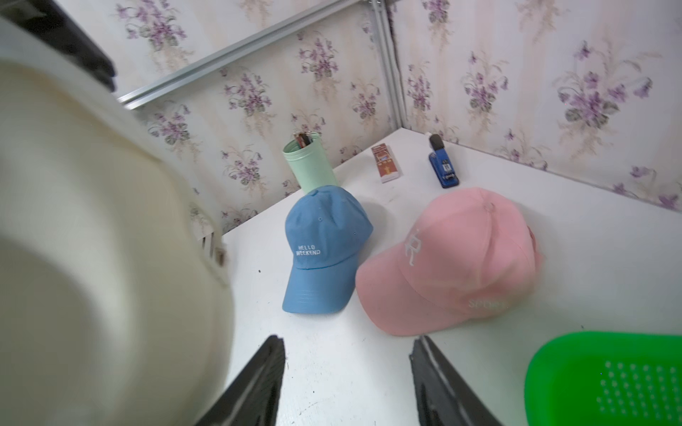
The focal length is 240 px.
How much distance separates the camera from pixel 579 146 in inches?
17.27

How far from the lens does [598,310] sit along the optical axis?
0.291 metres

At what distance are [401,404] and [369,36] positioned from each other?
33.64 inches

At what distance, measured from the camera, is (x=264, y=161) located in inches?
30.48

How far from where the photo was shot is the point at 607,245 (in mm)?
340

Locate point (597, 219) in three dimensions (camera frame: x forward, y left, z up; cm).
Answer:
(37.2, -39.7, -1.2)

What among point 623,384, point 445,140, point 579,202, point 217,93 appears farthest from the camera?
point 445,140

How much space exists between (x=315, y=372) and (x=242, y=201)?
59.3 cm

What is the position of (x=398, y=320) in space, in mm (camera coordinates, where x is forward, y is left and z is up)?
(349, -81, -148)

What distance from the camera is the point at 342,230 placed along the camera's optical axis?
0.442 m

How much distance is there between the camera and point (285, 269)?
0.542m

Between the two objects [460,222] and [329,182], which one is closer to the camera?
[460,222]

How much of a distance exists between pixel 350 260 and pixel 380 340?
0.463 feet

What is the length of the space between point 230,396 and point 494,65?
2.187ft

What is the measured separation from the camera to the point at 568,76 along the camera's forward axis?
16.18 inches

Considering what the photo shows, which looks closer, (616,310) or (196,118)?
(616,310)

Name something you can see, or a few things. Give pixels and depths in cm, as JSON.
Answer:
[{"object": "cap", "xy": [323, 231], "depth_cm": 43.8}, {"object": "mint cup", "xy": [310, 165], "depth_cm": 62.2}]

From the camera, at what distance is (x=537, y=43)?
430 mm
